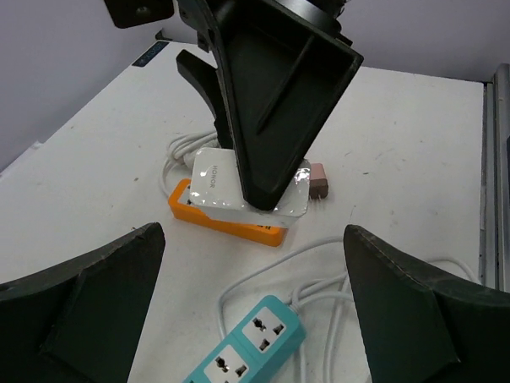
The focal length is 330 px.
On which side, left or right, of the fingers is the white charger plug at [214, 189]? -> Left, judging by the image.
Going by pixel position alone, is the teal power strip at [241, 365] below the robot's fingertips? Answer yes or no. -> Yes.
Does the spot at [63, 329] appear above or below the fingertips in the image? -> In the image, the spot at [63, 329] is below the fingertips.
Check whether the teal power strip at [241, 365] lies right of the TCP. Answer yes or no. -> No
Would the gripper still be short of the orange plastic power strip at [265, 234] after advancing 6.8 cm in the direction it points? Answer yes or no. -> Yes
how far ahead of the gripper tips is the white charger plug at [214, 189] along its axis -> Close to 17 mm.
